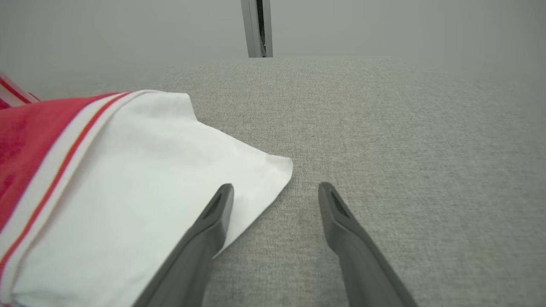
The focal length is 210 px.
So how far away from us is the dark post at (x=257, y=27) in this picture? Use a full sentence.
The image puts the dark post at (x=257, y=27) at a depth of 20.6 in.

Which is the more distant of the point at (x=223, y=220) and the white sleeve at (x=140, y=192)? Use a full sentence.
Between the point at (x=223, y=220) and the white sleeve at (x=140, y=192), the greater distance from the camera belongs to the white sleeve at (x=140, y=192).

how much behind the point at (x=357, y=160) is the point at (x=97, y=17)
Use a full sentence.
How much farther the point at (x=97, y=17) is than the point at (x=357, y=160) from the camera: 14.6 in.

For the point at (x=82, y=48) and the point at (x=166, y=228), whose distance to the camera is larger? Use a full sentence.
Comparing the point at (x=82, y=48) with the point at (x=166, y=228), the object at greater depth is the point at (x=82, y=48).

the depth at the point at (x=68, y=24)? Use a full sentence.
The camera depth at the point at (x=68, y=24) is 20.2 in.

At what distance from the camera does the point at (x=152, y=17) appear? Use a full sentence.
From the lens, the point at (x=152, y=17) is about 19.8 in away.

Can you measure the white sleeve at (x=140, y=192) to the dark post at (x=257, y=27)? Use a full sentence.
The direct distance between the white sleeve at (x=140, y=192) and the dark post at (x=257, y=27) works out to 21.9 in.

